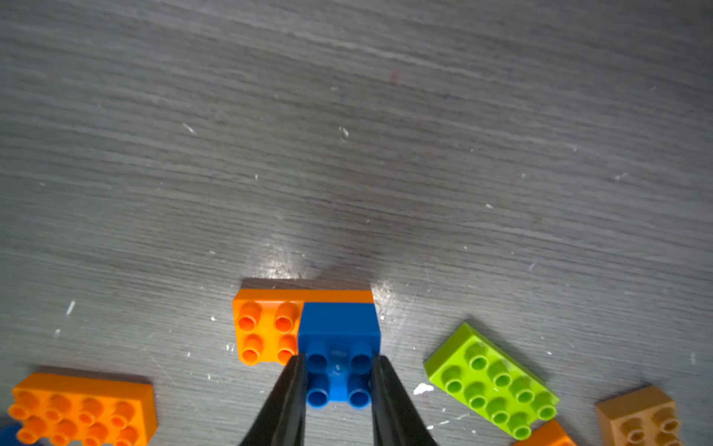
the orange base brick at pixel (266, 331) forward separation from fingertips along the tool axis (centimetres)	2
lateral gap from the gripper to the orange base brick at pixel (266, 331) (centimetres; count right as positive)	-4
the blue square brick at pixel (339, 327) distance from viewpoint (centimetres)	10
